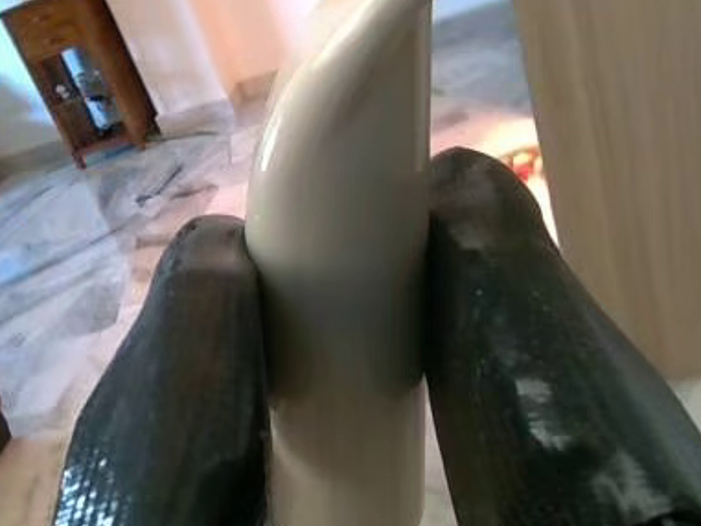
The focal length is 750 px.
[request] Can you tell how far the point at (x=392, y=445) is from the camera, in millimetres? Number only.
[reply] 100
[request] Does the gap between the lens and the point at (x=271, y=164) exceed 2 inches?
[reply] yes
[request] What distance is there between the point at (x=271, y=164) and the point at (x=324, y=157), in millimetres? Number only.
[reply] 7
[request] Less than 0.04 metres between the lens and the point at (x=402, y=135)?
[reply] no
